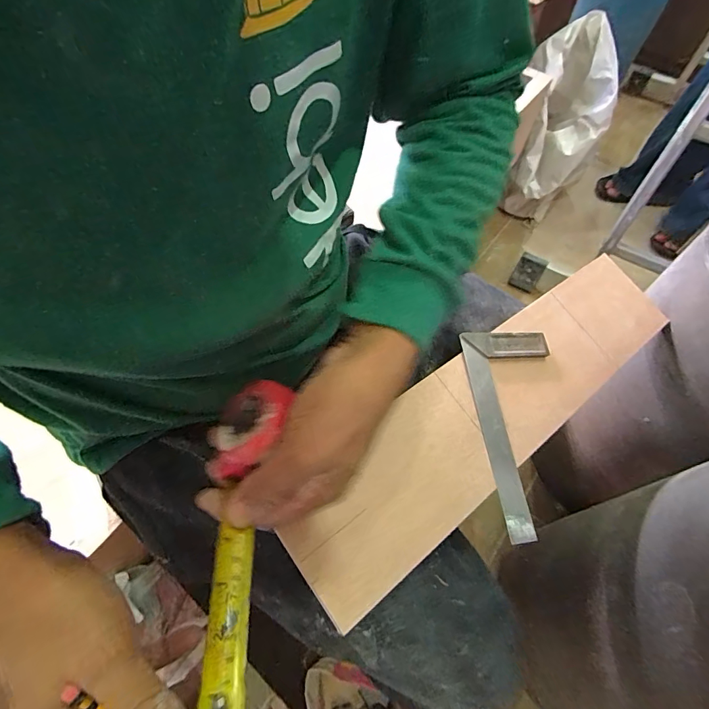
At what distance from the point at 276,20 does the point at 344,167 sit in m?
0.138

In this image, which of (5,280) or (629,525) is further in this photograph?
(629,525)

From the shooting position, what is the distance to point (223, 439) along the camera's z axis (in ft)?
0.965

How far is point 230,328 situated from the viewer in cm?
30.5

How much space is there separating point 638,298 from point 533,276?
631mm

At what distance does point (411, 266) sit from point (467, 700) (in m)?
0.329

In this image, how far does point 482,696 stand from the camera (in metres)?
0.326

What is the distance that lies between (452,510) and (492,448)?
0.076 metres

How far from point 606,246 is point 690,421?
0.601m

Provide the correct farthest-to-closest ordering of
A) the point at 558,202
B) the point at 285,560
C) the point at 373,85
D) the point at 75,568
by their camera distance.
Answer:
the point at 558,202 → the point at 285,560 → the point at 373,85 → the point at 75,568

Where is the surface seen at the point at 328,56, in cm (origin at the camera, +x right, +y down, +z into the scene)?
(-1.5, -17.1, 24.6)

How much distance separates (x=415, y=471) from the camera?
375 millimetres

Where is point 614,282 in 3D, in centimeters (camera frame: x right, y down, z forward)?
(33.5, -9.3, 55.0)

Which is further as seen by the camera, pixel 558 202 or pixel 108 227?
pixel 558 202

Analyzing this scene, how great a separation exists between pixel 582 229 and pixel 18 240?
1.416m

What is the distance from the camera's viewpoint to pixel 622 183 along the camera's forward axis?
1318mm

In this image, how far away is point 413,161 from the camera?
1.109 feet

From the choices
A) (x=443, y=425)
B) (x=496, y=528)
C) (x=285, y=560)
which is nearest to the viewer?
(x=285, y=560)

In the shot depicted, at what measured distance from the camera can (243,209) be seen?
0.277 m

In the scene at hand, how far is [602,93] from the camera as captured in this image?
1009 millimetres

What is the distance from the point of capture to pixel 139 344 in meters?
0.270

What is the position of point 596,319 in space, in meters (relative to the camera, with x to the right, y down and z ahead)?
(0.295, -0.043, 0.520)

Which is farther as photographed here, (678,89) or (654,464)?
(678,89)
